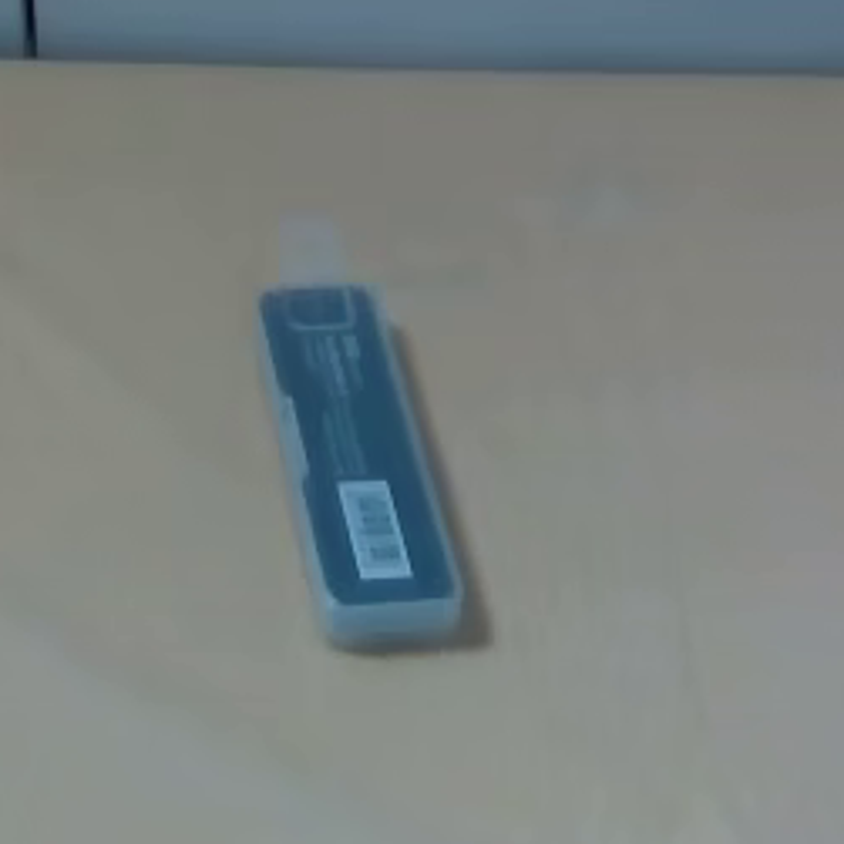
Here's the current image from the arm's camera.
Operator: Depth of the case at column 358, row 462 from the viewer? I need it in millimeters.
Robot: 521 mm, roughly.
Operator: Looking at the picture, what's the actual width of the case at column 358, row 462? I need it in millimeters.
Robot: About 36 mm.
